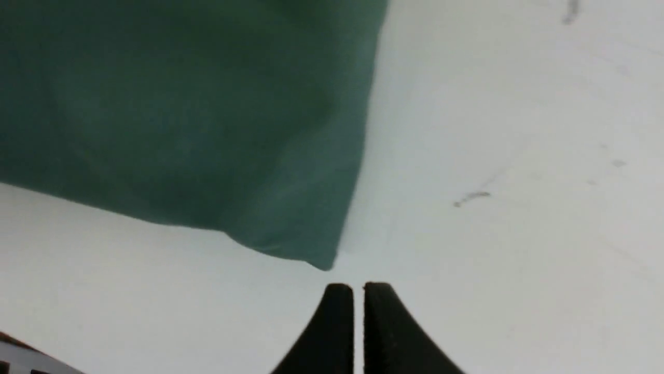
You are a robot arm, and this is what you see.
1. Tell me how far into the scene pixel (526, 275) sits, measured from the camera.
22.5cm
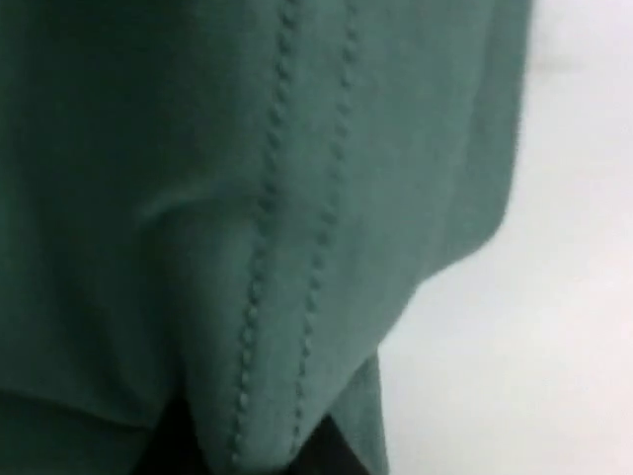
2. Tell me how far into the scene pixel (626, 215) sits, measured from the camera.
17.1cm
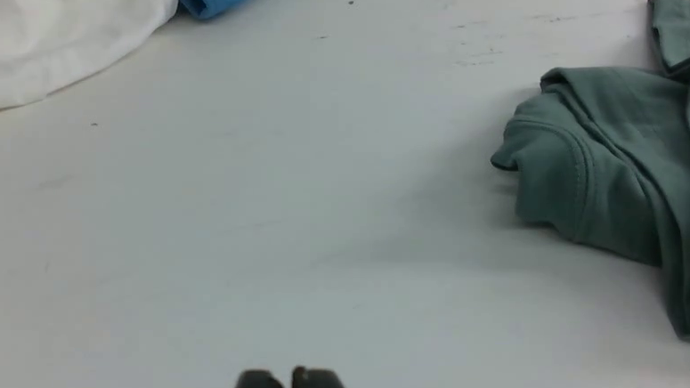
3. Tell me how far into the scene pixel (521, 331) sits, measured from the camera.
29.7cm
